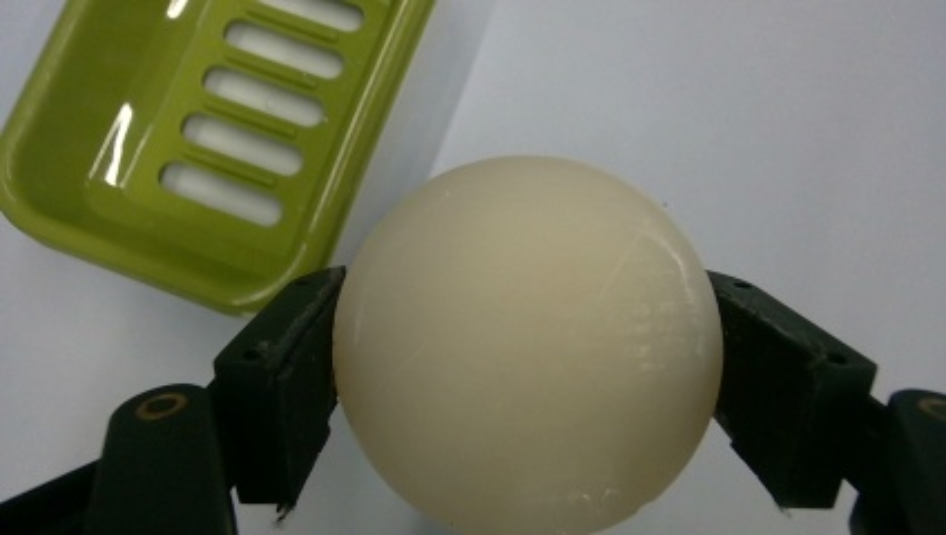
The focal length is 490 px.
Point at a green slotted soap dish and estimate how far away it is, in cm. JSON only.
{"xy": [210, 146], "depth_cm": 15.7}
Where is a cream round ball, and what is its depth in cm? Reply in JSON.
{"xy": [525, 346], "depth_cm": 7.5}
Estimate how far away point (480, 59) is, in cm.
16.7
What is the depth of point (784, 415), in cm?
7.1
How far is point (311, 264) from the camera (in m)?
0.126
